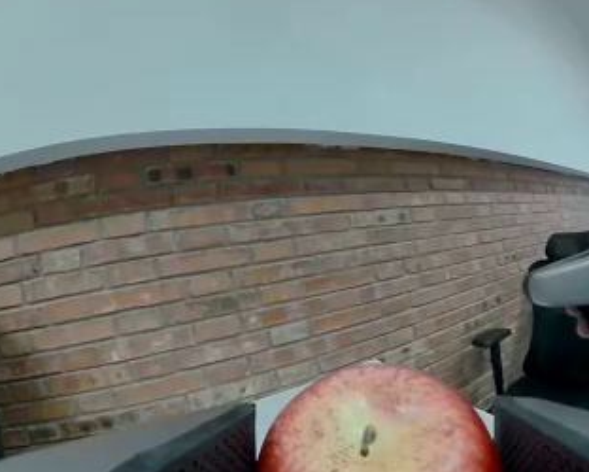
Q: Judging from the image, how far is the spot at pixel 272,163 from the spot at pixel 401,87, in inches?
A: roughly 18.3 inches
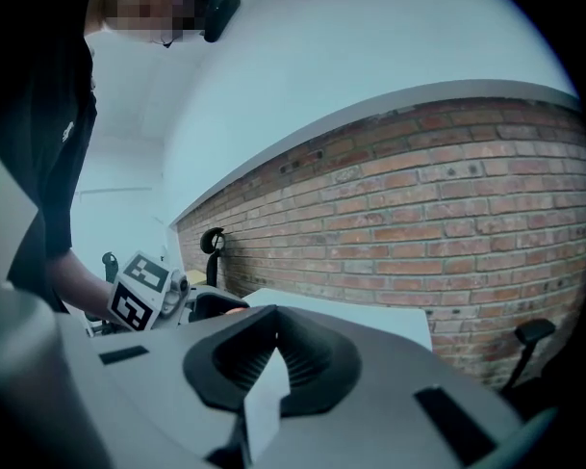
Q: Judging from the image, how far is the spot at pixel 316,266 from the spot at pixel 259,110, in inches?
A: roughly 29.6 inches
